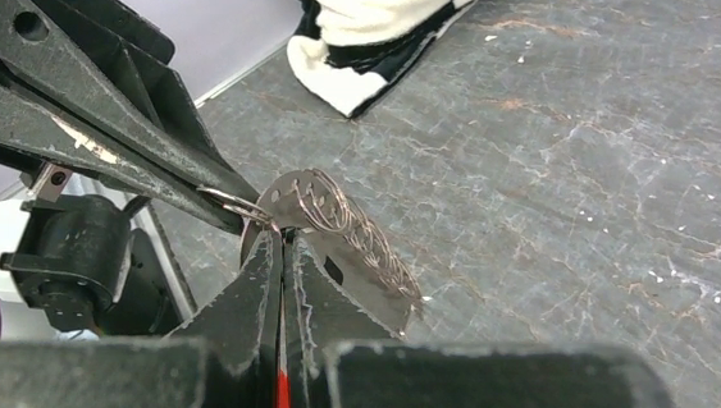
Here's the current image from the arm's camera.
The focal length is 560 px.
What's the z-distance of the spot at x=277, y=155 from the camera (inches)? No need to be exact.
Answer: 22 inches.
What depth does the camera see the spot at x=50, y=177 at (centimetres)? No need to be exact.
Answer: 20 centimetres.
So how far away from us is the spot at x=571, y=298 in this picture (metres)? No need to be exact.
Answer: 0.40 metres.
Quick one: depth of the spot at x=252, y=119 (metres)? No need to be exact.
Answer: 0.60 metres.
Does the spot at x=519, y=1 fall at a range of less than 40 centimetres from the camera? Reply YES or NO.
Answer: NO.
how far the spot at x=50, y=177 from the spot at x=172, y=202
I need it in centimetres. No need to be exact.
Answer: 8 centimetres.
